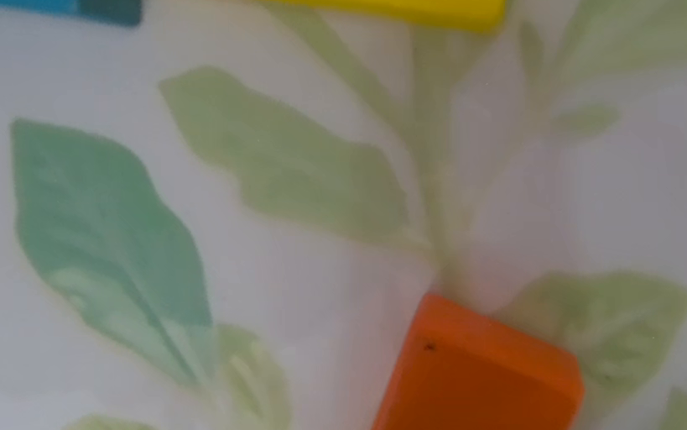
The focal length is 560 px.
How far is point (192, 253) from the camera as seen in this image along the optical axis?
0.107 metres

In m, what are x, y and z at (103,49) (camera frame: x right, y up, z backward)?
(-0.038, 0.025, -0.104)

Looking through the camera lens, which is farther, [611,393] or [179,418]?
[179,418]

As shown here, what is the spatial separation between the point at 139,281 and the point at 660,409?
0.095m

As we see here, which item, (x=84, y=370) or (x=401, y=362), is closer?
(x=401, y=362)

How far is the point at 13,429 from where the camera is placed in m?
0.127

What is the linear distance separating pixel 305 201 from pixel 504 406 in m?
0.045

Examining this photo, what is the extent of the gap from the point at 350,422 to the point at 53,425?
60 millimetres

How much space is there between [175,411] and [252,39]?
0.066 m

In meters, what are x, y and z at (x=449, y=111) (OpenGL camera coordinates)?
(0.017, 0.015, -0.089)

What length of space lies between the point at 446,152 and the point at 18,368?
0.092m

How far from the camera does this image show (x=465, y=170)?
90 mm

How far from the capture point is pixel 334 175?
3.79 inches

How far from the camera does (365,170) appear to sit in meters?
0.094

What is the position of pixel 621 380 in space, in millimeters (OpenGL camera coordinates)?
(48, -27, -90)

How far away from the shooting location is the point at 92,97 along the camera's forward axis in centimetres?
10.6

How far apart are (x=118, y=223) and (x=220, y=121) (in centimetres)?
2.6

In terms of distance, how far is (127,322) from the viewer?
0.114m

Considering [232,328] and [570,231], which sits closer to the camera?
[570,231]

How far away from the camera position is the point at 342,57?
0.092m

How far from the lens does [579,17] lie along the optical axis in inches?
3.17
